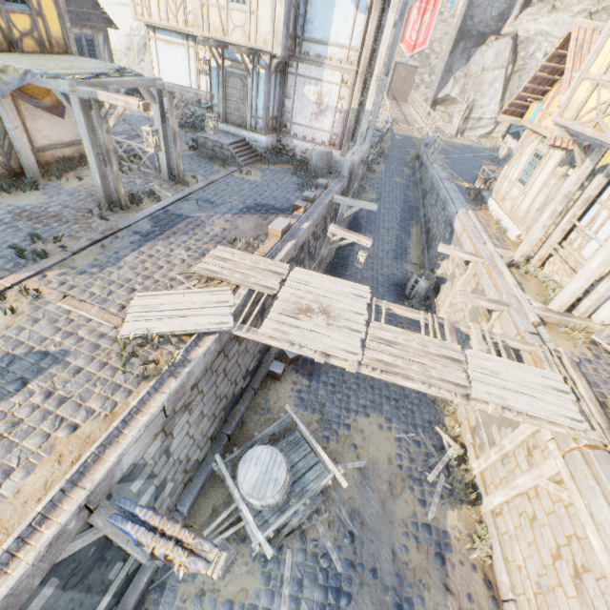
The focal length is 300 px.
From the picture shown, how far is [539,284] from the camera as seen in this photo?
9688mm

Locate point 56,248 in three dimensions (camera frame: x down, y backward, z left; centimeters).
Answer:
(-136, -729, 594)

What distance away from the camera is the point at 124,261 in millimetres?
7316

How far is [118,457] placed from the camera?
4.12m

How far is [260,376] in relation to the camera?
891 centimetres

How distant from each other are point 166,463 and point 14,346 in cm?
329

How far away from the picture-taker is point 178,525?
3.92 m

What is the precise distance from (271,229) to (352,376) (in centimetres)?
530

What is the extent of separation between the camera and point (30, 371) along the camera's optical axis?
4.91 meters

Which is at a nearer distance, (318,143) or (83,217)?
(83,217)

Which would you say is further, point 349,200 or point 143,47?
point 143,47

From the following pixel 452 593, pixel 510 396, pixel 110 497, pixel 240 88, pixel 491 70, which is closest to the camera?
pixel 110 497

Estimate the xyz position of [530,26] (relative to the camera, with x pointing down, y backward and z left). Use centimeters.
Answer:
(-3202, -3503, -2589)

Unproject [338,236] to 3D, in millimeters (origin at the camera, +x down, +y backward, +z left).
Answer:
(-2327, -10414, -1155)

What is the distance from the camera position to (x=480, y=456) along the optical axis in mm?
8086

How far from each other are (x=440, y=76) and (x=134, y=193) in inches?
1819

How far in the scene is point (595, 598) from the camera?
185 inches

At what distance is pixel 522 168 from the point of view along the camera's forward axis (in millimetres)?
12516

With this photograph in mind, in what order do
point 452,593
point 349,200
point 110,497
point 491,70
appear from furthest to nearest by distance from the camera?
point 491,70 > point 349,200 > point 452,593 > point 110,497

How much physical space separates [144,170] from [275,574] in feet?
41.9

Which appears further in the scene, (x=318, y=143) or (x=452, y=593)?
(x=318, y=143)

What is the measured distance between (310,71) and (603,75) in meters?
9.94

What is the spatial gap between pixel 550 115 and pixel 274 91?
10828 millimetres
